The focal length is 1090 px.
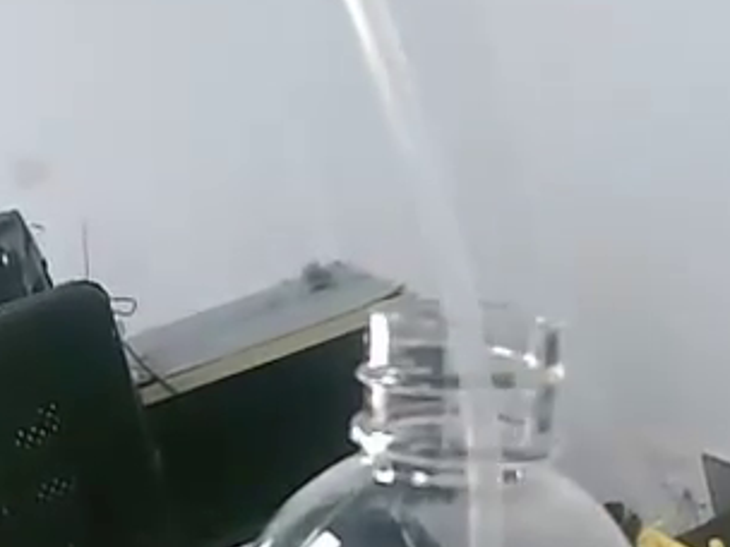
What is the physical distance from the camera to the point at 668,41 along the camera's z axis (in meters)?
1.051

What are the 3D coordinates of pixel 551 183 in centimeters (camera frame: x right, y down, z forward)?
(22.5, -10.9, 132.5)

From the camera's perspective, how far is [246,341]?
56.59 inches

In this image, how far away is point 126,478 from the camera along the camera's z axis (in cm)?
40.5

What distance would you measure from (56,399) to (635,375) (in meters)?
1.040

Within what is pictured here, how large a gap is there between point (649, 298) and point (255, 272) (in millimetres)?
590

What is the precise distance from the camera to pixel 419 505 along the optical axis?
0.336 ft

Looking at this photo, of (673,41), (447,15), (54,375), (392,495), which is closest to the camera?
(392,495)

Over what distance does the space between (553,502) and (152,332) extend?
148.7 cm

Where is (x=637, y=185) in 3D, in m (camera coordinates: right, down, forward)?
(0.293, -0.094, 1.172)

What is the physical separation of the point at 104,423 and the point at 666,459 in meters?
1.081

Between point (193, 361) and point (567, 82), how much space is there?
0.585 metres

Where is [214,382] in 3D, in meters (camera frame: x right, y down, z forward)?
(-0.191, 0.139, 1.394)

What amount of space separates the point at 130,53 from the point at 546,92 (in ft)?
1.831

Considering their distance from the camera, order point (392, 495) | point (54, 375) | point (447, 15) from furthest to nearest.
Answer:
point (447, 15)
point (54, 375)
point (392, 495)

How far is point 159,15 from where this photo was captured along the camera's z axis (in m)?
1.471

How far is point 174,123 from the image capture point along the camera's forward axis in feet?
4.939

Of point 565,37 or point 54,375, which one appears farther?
point 565,37

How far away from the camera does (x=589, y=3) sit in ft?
3.748

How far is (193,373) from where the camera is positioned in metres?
1.397

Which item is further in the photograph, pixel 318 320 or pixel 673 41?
pixel 318 320

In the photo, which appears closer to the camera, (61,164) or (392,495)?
(392,495)

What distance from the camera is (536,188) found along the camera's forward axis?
4.461 ft
